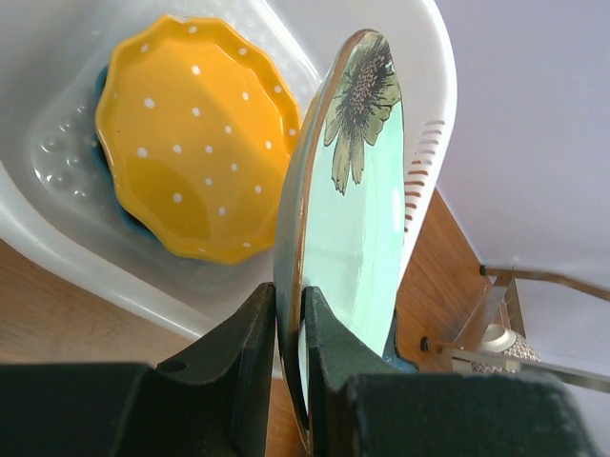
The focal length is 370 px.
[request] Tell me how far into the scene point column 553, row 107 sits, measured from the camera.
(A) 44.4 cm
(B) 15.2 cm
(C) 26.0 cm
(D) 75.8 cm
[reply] A
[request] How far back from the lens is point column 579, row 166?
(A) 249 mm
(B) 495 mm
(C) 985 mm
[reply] B
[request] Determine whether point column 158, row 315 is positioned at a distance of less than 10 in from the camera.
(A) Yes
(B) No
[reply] A
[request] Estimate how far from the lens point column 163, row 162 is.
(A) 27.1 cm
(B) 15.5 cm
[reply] A
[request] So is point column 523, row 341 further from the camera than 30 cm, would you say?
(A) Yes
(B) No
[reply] A
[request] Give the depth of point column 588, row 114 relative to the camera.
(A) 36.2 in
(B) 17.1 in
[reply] B
